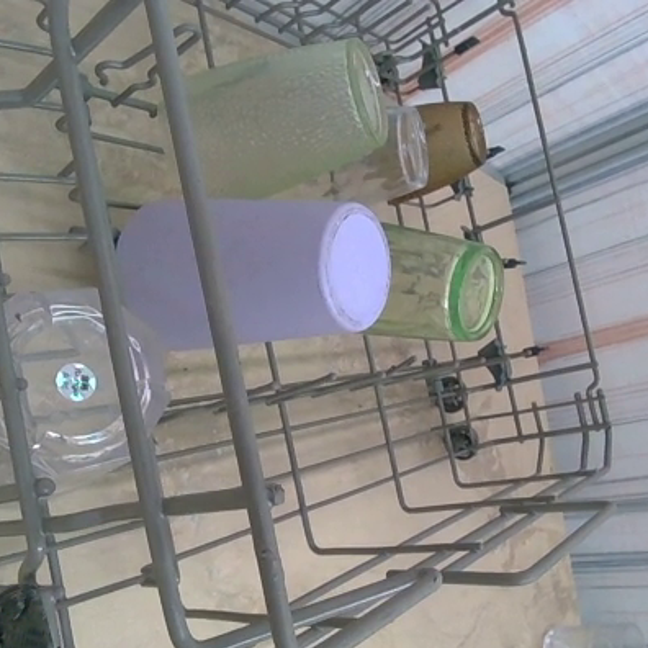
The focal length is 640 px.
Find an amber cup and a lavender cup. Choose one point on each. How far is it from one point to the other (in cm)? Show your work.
Amber cup: at (454, 139), depth ~ 48.5 cm
Lavender cup: at (236, 270), depth ~ 29.9 cm
Difference across the image ~ 19.0 cm
Depth difference = 48.5 - 29.9 = 18.6 cm
Straight-line distance = sqrt(difference across the image**2 + depth difference**2) = sqrt(19.0**2 + 18.6**2) = 26.6 cm
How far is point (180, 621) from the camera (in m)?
0.153
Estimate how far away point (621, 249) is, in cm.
86.2
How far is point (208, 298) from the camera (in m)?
0.132
